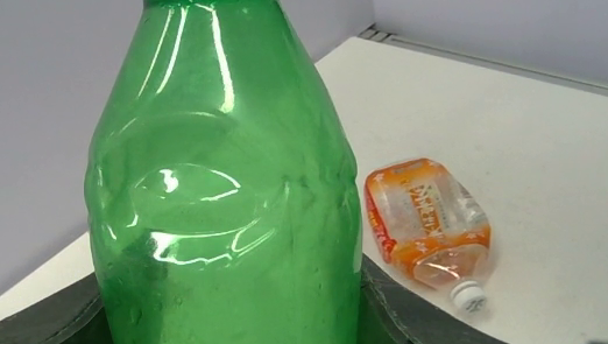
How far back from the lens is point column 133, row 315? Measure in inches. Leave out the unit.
3.2
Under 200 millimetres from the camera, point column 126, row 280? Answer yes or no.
Yes.
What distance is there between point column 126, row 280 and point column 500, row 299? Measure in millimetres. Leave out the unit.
528
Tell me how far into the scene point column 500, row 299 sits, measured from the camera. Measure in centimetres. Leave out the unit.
53.9
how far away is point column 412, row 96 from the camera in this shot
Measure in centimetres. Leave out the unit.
83.7
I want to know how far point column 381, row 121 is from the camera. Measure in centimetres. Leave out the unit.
80.5
